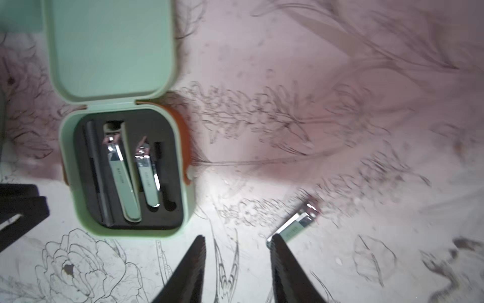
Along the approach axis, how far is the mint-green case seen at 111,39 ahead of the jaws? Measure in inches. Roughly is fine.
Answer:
4 in.
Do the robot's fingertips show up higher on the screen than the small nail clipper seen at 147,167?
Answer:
No.
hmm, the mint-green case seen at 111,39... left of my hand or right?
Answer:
Left.
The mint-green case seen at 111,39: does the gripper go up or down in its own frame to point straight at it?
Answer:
Up.
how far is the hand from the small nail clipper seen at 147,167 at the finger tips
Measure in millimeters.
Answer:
98 mm.
